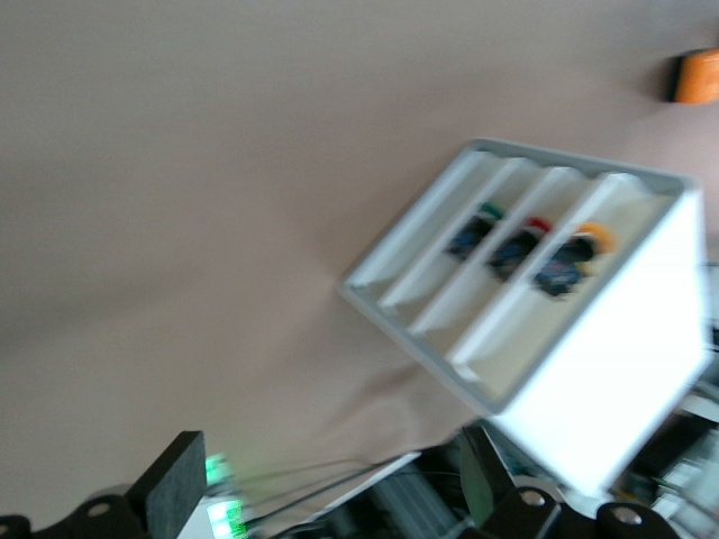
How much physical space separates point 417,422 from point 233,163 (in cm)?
58.8

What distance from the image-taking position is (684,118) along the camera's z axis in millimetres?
853

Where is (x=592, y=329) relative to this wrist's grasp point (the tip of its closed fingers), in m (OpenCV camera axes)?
(0.213, -0.014, 0.218)

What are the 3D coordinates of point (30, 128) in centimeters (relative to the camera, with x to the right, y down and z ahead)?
(-27.9, -12.3, 36.3)

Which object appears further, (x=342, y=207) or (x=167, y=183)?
(x=342, y=207)

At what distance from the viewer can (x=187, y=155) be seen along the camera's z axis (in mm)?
432

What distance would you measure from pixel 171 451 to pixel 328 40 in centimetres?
44.1

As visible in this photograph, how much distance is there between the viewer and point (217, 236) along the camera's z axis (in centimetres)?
48.1

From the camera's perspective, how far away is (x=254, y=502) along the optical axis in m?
0.686

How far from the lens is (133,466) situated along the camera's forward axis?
54.7 centimetres

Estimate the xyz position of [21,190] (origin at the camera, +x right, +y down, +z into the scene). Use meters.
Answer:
(-0.297, -0.073, 0.376)

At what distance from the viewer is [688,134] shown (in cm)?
88.3

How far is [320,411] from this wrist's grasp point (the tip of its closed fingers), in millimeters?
538

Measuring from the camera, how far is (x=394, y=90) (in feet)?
1.694

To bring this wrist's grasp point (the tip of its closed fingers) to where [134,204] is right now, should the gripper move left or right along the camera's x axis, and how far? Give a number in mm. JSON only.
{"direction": "left", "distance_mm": 215}

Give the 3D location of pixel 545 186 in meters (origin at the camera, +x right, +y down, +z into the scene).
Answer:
(0.202, -0.097, 0.481)

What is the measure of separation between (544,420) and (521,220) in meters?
0.213

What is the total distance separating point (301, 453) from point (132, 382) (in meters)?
0.303

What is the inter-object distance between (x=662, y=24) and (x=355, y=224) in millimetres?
620

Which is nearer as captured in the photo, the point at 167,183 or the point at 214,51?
the point at 214,51

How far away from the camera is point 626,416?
51.0 cm

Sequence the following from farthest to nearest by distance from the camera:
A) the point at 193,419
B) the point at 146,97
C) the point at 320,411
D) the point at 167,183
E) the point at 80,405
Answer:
1. the point at 320,411
2. the point at 193,419
3. the point at 80,405
4. the point at 167,183
5. the point at 146,97

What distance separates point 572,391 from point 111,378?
48.8 centimetres

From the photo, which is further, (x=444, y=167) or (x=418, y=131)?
(x=444, y=167)

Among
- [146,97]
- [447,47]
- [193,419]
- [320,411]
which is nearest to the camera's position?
[146,97]

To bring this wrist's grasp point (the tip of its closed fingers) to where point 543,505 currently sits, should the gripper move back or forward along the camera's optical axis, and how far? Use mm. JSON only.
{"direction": "back", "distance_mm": 64}

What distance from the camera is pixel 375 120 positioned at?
0.520 meters
